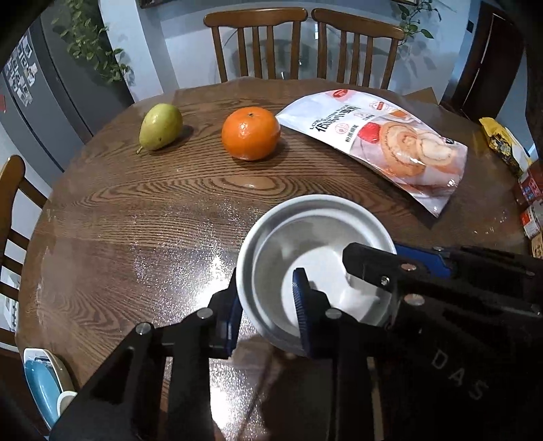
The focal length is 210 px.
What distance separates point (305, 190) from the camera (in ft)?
0.654

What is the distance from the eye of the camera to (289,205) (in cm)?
11.3

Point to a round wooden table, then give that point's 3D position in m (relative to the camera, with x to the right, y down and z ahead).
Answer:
(143, 217), at (-0.139, -0.005, 0.192)

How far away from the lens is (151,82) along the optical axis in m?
0.815

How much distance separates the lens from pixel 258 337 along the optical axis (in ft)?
0.455

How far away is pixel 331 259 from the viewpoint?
4.96 inches

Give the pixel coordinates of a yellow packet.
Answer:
(502,144)

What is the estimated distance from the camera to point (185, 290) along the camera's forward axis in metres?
0.157

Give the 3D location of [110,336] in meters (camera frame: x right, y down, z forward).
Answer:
(-0.157, 0.110, 0.131)

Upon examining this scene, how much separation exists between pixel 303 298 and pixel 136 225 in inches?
7.52

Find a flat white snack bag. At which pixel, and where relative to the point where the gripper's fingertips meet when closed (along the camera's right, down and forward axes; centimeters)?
(380,146), offset (10.6, -10.9, 4.4)

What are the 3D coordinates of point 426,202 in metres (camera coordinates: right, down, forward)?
(0.146, -0.019, 0.158)

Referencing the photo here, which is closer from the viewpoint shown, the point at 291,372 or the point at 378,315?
the point at 378,315

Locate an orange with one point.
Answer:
(250, 133)

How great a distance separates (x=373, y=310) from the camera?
0.097 metres

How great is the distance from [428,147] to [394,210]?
0.252 feet

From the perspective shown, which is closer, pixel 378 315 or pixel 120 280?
pixel 378 315

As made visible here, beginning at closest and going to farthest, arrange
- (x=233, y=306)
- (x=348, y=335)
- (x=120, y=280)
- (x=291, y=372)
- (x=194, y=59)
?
(x=348, y=335) → (x=233, y=306) → (x=291, y=372) → (x=120, y=280) → (x=194, y=59)

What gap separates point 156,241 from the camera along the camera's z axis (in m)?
0.179

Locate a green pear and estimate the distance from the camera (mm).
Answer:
[160,126], 206 mm

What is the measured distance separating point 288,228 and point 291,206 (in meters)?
0.013

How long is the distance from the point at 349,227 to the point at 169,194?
0.183m
